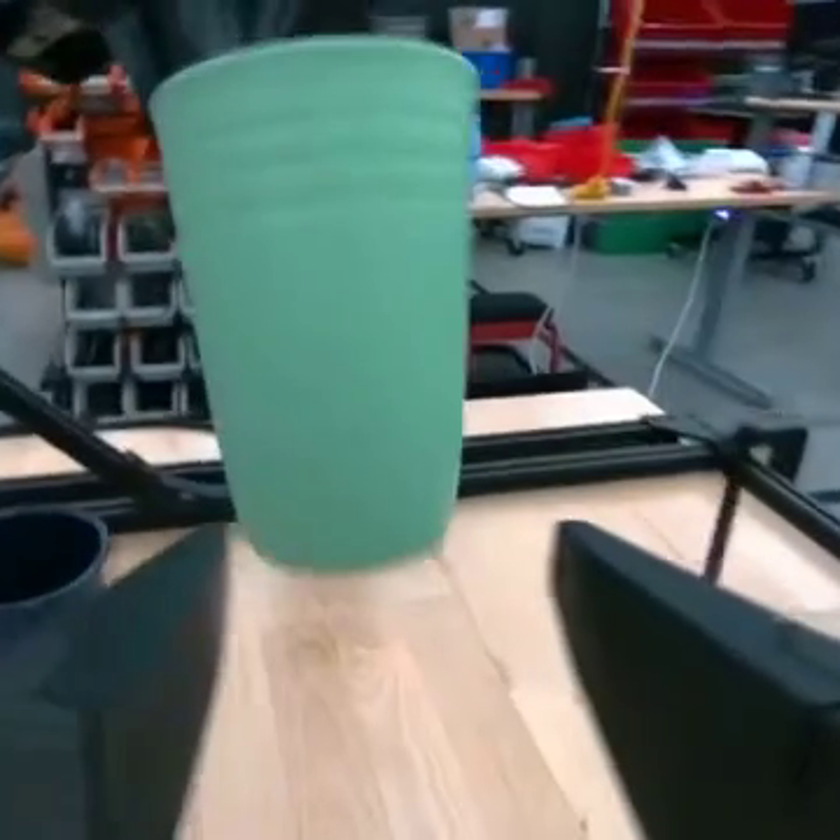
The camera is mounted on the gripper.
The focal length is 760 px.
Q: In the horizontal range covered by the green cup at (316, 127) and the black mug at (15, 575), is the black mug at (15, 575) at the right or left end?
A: left
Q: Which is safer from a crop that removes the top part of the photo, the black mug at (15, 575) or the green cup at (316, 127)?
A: the black mug
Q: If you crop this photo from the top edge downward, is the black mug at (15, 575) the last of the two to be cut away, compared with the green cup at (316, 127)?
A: yes
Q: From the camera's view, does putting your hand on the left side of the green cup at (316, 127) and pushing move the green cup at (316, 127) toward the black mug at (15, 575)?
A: no
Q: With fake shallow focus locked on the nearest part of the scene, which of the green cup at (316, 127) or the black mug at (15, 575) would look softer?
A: the black mug
